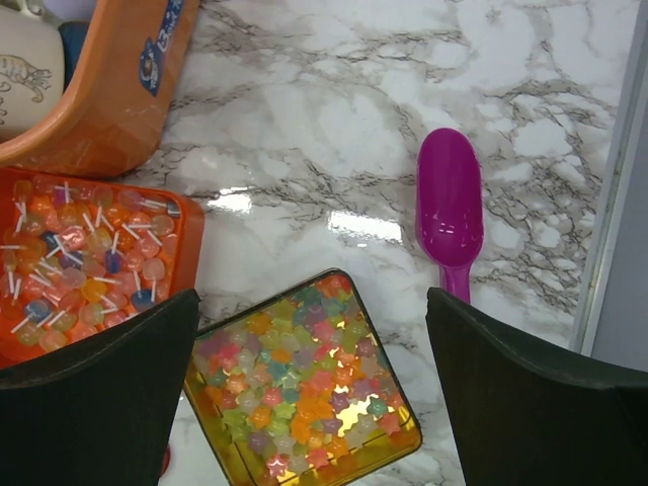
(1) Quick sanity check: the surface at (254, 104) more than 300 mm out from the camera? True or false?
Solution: true
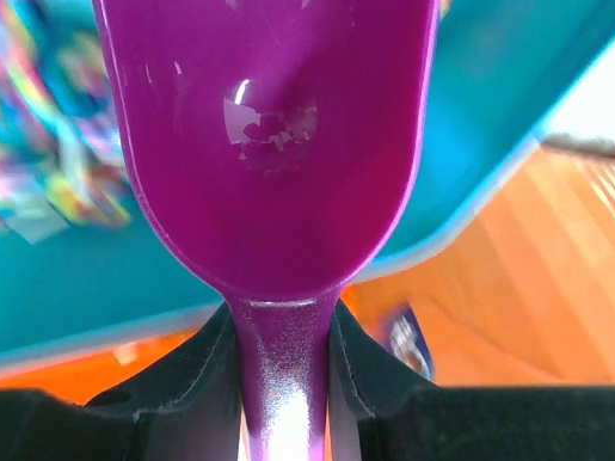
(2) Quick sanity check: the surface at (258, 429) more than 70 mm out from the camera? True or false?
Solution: true
